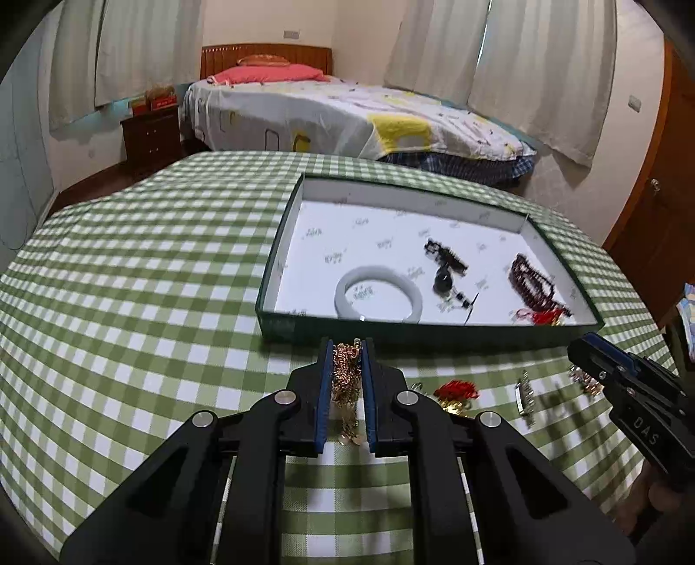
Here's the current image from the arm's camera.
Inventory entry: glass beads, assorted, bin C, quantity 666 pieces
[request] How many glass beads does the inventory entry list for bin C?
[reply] 666 pieces
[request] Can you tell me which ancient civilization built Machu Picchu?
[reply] Machu Picchu was built by the Inca in the 15th century.
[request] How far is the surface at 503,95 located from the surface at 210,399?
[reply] 1945 millimeters
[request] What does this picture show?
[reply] It shows my gripper over a table with a checkered cloth, where pieces of jewelry lie in and around a shallow open box, with a bed in the background.
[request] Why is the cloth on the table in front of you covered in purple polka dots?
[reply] It isn't; the cloth has a green and white checkered pattern.
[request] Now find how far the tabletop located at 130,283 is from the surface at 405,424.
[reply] 252 millimeters
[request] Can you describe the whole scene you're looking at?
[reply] I'm in a bedroom, looking across a table covered with a green and white checkered cloth. On it is a shallow dark-sided box with a white lining, holding a white ring-shaped object and some dark beaded pieces, with more jewelry lying in front of it. Behind the table are a bed with a wooden headboard, a small dark nightstand and pale curtains.
